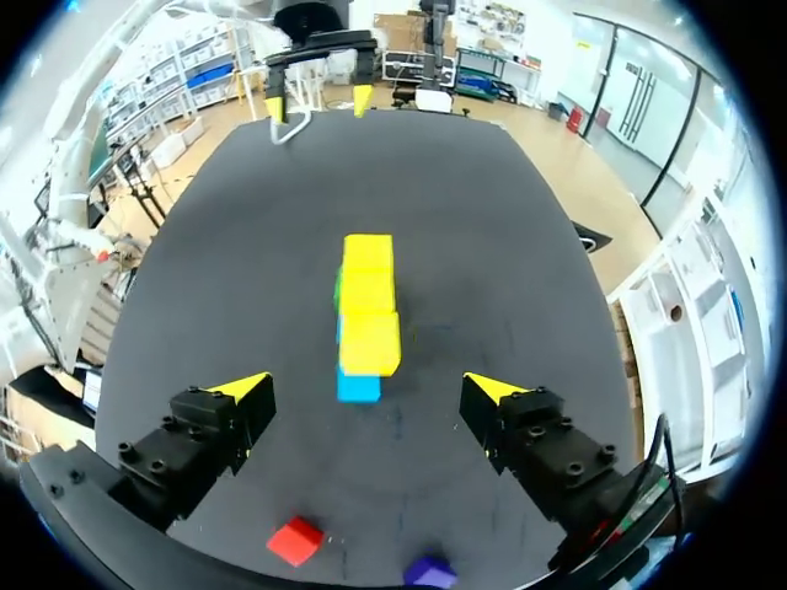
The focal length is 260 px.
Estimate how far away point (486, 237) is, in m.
0.296
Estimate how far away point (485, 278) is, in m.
0.265
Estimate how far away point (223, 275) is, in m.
0.265
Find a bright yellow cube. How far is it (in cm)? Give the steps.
Position in the image: (370, 347)
Endpoints: (340, 344), (400, 344)
Size in pixels = 400 - 340 = 60 px
Real size: about 3.3 cm
Distance = focal length * real size / size in pixels = 260 * 3.3 / 60 = 14.3 cm
